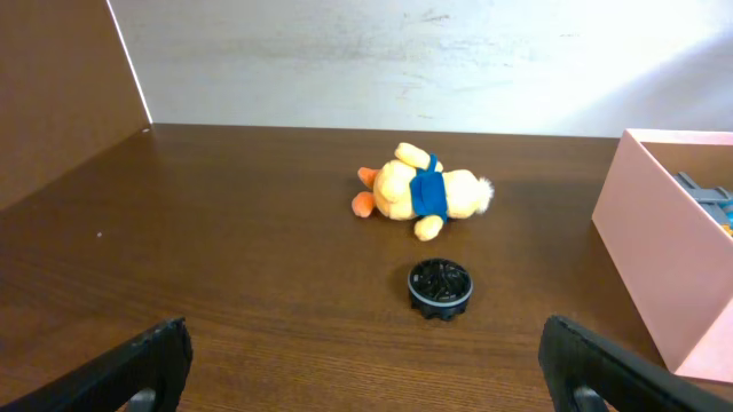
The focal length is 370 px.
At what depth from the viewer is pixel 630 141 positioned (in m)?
0.328

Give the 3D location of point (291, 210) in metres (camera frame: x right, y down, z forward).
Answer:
(-0.090, 0.003, 0.438)

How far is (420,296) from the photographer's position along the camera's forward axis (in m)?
0.296

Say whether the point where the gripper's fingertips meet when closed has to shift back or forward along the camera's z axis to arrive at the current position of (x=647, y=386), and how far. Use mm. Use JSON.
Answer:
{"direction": "back", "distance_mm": 35}

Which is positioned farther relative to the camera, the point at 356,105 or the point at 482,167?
the point at 356,105

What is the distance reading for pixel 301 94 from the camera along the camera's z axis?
0.616 metres

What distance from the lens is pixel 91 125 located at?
0.572 m

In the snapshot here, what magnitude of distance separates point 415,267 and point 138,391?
260 mm

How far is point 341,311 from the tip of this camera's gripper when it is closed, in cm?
22.3

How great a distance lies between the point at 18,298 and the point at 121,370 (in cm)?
38.7

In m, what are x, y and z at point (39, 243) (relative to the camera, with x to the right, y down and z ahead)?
(-0.363, 0.040, 0.406)

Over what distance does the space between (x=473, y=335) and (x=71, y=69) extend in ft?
2.121

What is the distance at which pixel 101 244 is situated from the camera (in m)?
0.399

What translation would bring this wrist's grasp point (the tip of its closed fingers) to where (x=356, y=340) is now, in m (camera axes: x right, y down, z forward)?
(-0.008, 0.069, 0.191)

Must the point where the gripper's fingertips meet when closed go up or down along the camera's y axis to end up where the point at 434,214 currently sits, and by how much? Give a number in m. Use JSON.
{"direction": "up", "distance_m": 0.026}

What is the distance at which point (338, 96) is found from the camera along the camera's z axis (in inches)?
23.88

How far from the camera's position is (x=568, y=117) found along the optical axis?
21.96 inches

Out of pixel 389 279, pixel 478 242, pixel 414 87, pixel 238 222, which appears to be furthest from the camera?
pixel 414 87

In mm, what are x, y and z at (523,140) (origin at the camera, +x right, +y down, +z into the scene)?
(239, -103, 568)

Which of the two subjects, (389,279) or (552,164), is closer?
(389,279)

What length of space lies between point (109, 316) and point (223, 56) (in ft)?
1.460

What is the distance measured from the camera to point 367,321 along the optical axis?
0.302 metres

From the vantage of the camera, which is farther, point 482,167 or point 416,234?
point 482,167

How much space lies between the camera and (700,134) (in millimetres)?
330

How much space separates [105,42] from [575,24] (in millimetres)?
702

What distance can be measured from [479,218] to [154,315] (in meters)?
0.329

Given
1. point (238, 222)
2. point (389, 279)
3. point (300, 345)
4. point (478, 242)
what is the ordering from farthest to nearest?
point (238, 222) → point (478, 242) → point (389, 279) → point (300, 345)
